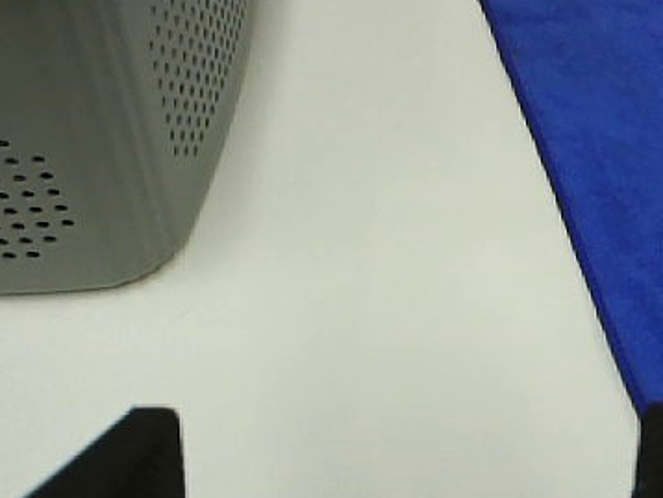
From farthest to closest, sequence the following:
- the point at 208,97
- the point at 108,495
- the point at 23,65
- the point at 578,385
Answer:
1. the point at 208,97
2. the point at 578,385
3. the point at 23,65
4. the point at 108,495

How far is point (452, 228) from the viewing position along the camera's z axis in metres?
0.48

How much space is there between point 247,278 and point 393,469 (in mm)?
126

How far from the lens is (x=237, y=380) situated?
42.6 cm

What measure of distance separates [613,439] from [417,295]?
115 millimetres

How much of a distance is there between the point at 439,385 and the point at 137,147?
6.74 inches

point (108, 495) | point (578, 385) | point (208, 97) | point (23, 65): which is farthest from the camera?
point (208, 97)

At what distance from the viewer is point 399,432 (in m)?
0.40

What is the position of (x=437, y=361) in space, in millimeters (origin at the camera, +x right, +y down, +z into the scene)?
(50, 53, 426)

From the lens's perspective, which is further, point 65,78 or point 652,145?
point 652,145

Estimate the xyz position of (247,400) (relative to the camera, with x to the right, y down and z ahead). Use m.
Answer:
(-0.038, 0.068, 0.419)

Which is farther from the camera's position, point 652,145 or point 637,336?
point 652,145

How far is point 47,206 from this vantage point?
0.41 metres

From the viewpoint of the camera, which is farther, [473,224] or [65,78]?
[473,224]

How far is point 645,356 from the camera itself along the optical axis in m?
0.42

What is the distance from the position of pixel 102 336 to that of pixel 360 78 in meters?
0.22

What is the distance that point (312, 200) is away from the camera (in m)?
0.49

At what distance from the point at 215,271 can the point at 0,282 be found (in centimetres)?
10.0

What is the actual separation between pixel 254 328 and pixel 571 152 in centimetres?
20.4

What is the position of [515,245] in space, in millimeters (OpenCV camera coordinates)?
(95, -2, 466)

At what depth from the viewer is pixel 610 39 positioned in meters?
0.56

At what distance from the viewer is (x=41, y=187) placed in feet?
1.32

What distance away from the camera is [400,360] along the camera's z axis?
0.43m
